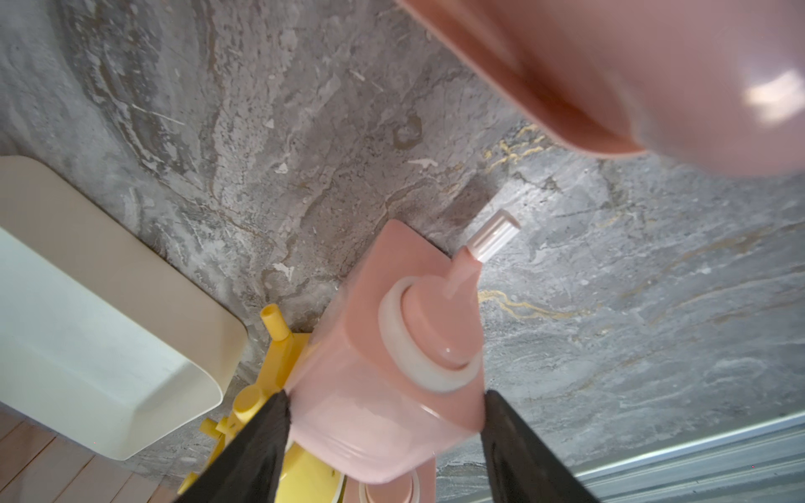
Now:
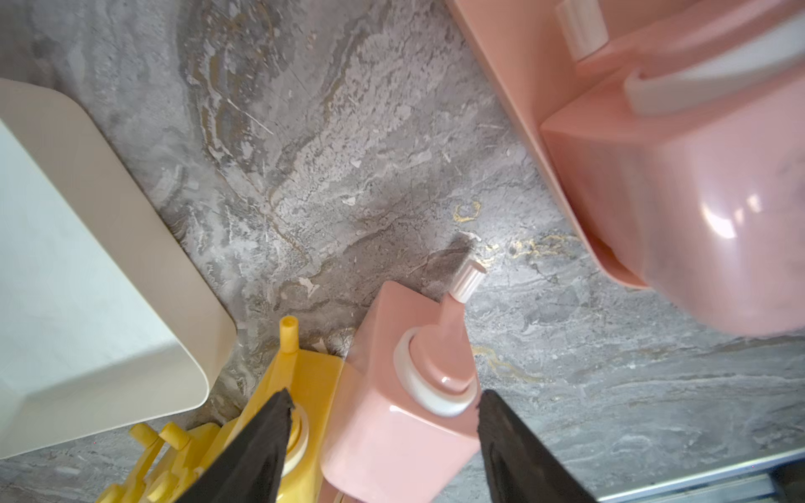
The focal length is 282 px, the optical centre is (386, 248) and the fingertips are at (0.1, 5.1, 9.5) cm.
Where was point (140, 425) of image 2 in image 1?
[205, 422]
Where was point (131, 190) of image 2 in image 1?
[106, 225]
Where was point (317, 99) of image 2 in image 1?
[202, 67]
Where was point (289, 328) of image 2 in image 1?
[269, 316]
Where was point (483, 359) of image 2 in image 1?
[493, 305]
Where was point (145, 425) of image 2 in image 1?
[209, 420]
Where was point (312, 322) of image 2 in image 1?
[304, 305]
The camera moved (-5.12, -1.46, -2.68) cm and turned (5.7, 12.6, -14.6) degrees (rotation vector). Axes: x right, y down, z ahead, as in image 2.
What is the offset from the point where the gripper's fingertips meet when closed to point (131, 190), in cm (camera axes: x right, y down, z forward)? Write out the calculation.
In image 1: (106, 225)
Lens distortion: small
Without the rotation = (106, 225) rotated by (-5.7, -12.6, 14.6) degrees = (-28, 151)
Disparity in x = -28 - 131 = -159 px
Pixels from centre = -28 - 386 = -414 px
Depth = (focal length * move right - pixels from centre * move ahead) / disparity = (282 * (-5.12) - (-414) * (-2.68)) / (-159) = (-1443.84 - 1109.52) / (-159) = -2553.36 / (-159) = 16.1 cm
Right of the camera ≈ -14.6 cm
Down from the camera ≈ -3.0 cm
From the fingertips = (right, down, depth) - fingertips = (-14.6, -3.0, 16.1) - (0.1, 5.1, 9.5) = (-14.7, -8.1, 6.6) cm
Would the fingertips close on that exact spot? no
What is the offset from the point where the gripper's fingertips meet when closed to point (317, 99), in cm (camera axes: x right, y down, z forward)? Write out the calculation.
In image 1: (202, 67)
Lens distortion: small
Without the rotation = (202, 67) rotated by (-5.7, -12.6, 14.6) degrees = (174, 28)
Disparity in x = 174 - 317 = -143 px
Pixels from centre = 174 - 386 = -212 px
Depth = (focal length * move right - pixels from centre * move ahead) / disparity = (282 * (-5.12) - (-212) * (-2.68)) / (-143) = (-1443.84 - 568.16) / (-143) = -2012 / (-143) = 14.1 cm
Right of the camera ≈ -3.5 cm
Down from the camera ≈ -6.9 cm
From the fingertips = (right, down, depth) - fingertips = (-3.5, -6.9, 14.1) - (0.1, 5.1, 9.5) = (-3.6, -12.0, 4.6) cm
Would the fingertips close on that exact spot? no
